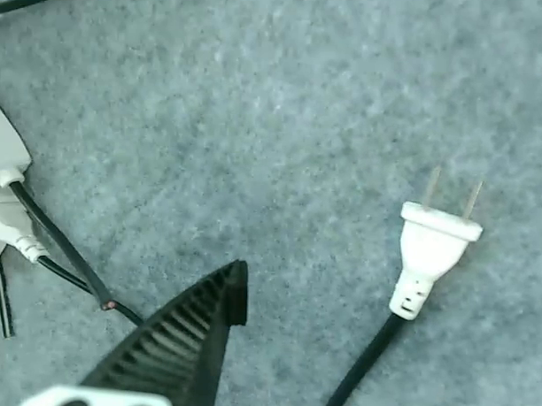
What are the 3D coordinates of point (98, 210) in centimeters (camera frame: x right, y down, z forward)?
(-8.5, 0.4, 19.9)

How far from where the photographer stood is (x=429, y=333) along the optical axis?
0.465ft

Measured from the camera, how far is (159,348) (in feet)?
0.294

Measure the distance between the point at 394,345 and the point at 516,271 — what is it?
50 millimetres

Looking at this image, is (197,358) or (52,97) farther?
(52,97)

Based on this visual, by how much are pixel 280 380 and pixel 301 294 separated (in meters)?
0.041

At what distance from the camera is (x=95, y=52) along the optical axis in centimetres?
18.7

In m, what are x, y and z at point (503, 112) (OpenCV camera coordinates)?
(0.072, -0.028, 0.122)

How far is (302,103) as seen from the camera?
0.484 feet

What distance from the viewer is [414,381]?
5.77 inches

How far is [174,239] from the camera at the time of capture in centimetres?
18.2

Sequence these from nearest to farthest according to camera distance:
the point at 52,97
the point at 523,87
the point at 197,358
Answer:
the point at 197,358, the point at 523,87, the point at 52,97

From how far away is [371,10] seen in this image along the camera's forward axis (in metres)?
0.133

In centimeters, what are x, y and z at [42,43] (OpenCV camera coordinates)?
(-11.4, -8.0, 20.0)

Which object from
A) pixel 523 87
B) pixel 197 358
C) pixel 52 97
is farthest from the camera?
pixel 52 97

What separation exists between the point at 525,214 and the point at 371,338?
0.069 metres

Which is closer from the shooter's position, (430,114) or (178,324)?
(178,324)

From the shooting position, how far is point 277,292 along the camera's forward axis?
0.165 meters

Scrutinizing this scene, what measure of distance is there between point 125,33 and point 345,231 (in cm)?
13.0

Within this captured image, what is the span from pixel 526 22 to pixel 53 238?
0.217 m

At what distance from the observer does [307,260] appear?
0.157m

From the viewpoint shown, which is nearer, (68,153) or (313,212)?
(313,212)

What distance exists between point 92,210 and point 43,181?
0.122 ft
